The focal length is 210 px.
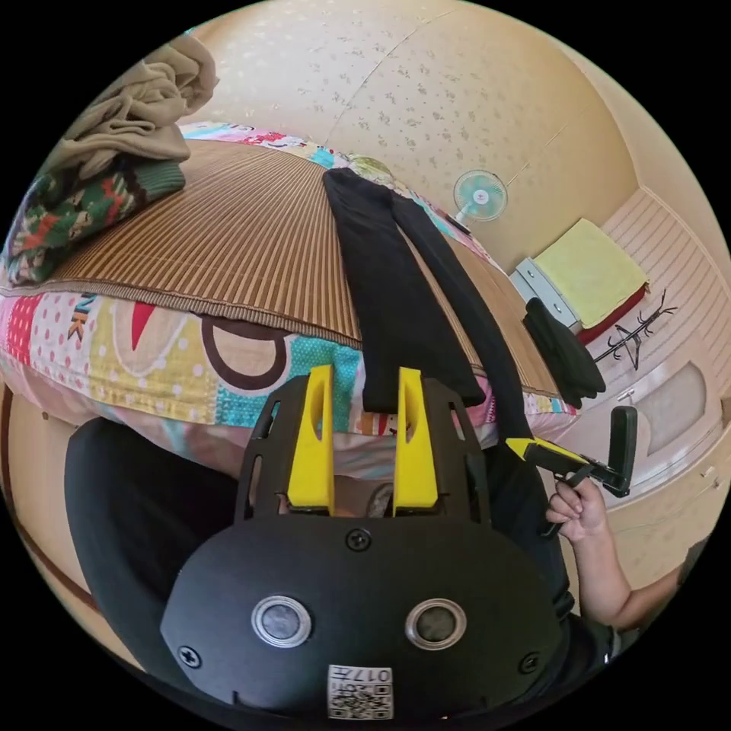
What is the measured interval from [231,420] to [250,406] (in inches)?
0.83

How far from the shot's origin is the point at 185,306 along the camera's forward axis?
0.439 ft

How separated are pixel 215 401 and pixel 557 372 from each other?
3.107ft

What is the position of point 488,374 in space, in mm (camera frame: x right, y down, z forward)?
(199, 2, 320)

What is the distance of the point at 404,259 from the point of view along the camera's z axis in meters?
0.355

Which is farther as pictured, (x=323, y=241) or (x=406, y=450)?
(x=323, y=241)

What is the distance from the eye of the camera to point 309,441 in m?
0.079

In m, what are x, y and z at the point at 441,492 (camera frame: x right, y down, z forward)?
(0.025, 0.040, 0.063)

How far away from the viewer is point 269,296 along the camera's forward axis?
0.606ft

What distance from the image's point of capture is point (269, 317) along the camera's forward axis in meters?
0.172

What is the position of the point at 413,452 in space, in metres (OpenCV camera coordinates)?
(0.017, 0.030, 0.076)

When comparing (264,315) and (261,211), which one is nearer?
(264,315)

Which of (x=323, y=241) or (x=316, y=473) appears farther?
(x=323, y=241)

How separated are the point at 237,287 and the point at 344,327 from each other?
11.3 cm

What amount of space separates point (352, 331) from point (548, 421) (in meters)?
0.646

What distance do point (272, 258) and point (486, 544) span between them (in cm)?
28.7

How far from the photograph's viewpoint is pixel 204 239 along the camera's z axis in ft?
0.570

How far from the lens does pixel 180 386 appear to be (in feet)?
0.424

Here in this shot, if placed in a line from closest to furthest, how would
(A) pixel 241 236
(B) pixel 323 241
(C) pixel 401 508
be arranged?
(C) pixel 401 508
(A) pixel 241 236
(B) pixel 323 241

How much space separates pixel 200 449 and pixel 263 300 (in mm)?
159

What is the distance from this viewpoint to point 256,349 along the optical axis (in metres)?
0.162

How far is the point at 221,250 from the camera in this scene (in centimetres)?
18.0

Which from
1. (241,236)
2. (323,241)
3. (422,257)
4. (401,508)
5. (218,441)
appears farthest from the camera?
(422,257)
